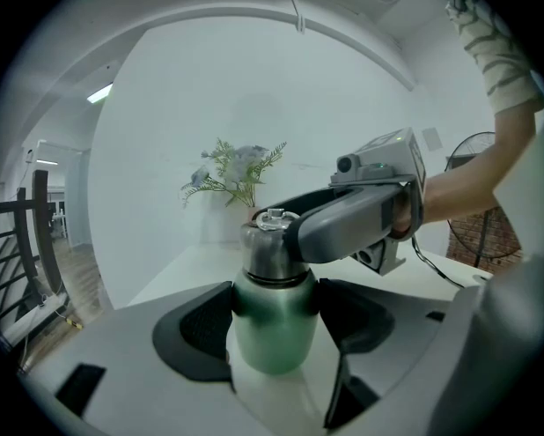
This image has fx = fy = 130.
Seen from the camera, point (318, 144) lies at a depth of 47.6 cm.
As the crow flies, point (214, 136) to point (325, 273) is 53.2 cm.
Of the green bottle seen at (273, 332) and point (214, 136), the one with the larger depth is point (214, 136).
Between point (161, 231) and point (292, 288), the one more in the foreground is point (292, 288).
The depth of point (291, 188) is 47.8 cm.
